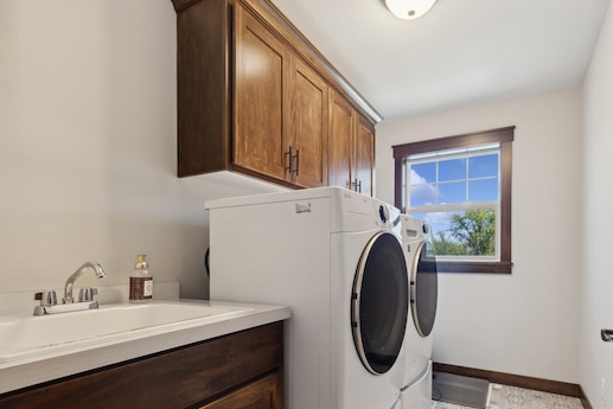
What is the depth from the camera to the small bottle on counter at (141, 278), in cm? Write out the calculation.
Opposite edges: (141, 253), (141, 301)
True span parallel to the image plane ≈ 19.2 cm
Span in the image = 301 − 253 = 48 px
Focal length ≈ 340 px
Depth = focal length × true span ÷ span in the image = 340 × 19.2 ÷ 48 = 136.0 cm
